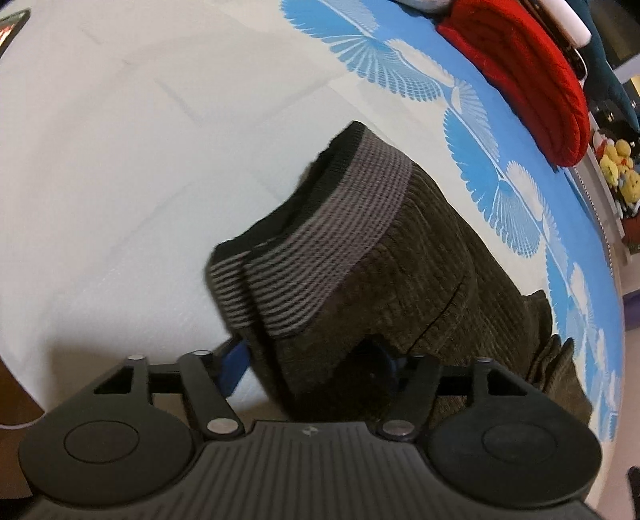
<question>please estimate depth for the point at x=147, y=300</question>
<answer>About 0.142 metres</answer>
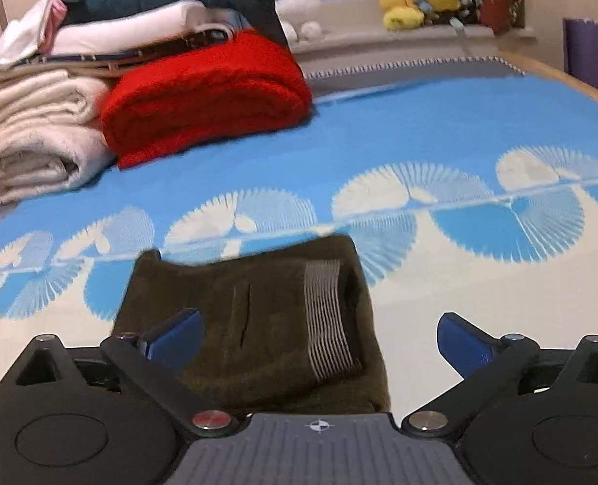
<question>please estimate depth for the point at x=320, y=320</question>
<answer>About 0.335 metres</answer>
